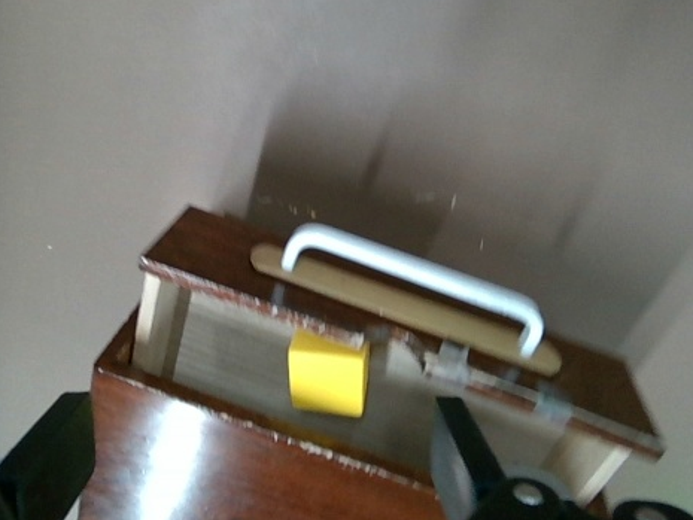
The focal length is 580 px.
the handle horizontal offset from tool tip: right 8.4 centimeters
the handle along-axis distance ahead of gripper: 18.9 centimeters
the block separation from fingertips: 22.5 centimeters
